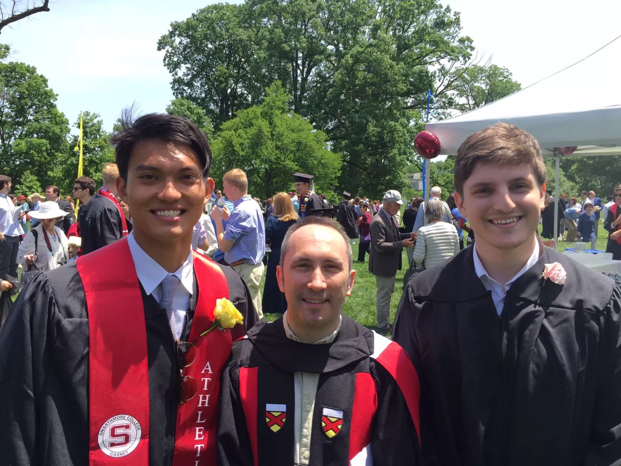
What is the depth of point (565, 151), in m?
7.56
